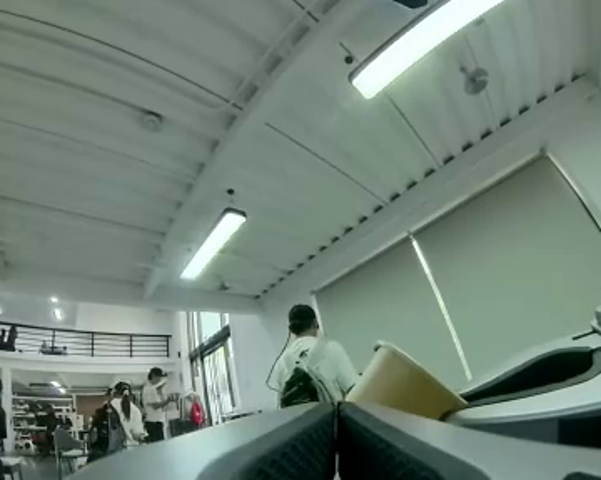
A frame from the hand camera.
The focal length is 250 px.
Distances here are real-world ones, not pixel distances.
The spot at (319,130) and the spot at (444,92) sit about 1.03m from each other.
Looking through the camera, the spot at (381,95) is about 1.69m away.
The distance from the spot at (271,310) to the spot at (381,95) is 2.94m.
